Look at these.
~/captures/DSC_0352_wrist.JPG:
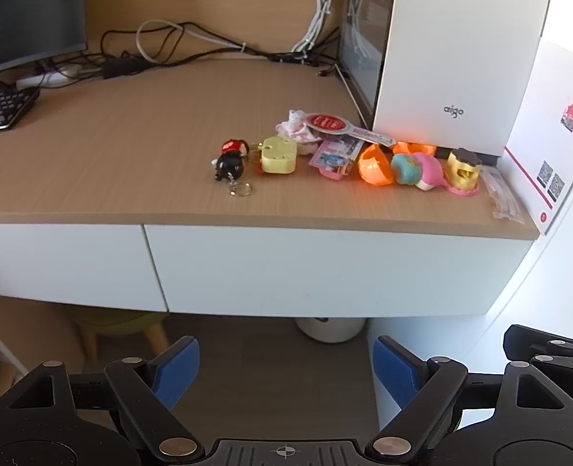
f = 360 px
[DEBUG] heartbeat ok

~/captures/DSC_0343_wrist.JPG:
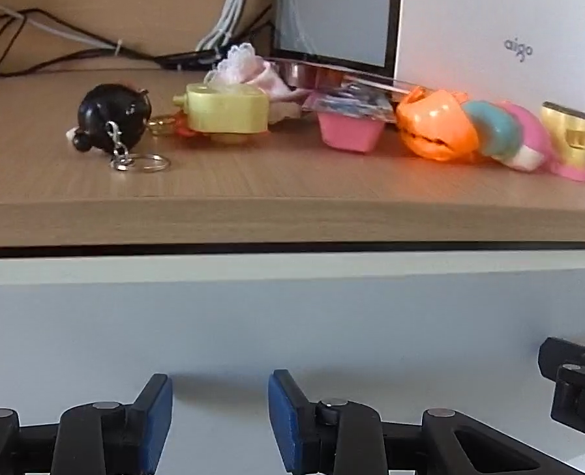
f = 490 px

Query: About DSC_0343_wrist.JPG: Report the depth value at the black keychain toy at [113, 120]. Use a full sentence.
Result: In camera coordinates, the black keychain toy at [113, 120] has a depth of 7.5 inches.
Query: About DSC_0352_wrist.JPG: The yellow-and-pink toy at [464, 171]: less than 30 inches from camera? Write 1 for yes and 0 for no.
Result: 1
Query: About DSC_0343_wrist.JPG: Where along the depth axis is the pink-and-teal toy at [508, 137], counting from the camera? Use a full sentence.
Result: In camera coordinates, the pink-and-teal toy at [508, 137] has a depth of 9.5 inches.
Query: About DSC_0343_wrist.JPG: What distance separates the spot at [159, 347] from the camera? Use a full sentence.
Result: The spot at [159, 347] lies at roughly 5.9 inches from the camera.
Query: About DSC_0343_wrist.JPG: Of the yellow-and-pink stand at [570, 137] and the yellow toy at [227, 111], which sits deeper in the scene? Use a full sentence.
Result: As for the yellow-and-pink stand at [570, 137] and the yellow toy at [227, 111], the farther away is the yellow-and-pink stand.
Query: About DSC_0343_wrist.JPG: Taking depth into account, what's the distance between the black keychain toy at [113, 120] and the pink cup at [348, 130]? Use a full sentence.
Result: The direct distance between the black keychain toy at [113, 120] and the pink cup at [348, 130] works out to 4.1 inches.
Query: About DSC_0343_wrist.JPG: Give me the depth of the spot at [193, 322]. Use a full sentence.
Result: The spot at [193, 322] lies at roughly 6.0 inches from the camera.
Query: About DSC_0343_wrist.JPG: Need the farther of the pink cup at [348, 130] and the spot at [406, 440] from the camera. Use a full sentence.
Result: Looking at the pink cup at [348, 130] and the spot at [406, 440], the one further back is the pink cup at [348, 130].
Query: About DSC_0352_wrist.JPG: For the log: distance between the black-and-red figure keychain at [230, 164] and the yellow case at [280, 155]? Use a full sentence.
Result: Going straight from the black-and-red figure keychain at [230, 164] to the yellow case at [280, 155] covers 2.2 inches.
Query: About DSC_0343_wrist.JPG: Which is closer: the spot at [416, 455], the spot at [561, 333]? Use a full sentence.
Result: Of the spot at [416, 455] and the spot at [561, 333], nearest the camera position is the spot at [416, 455].
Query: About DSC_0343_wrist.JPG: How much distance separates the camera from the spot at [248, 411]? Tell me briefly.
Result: The spot at [248, 411] is at a depth of 6.6 inches.
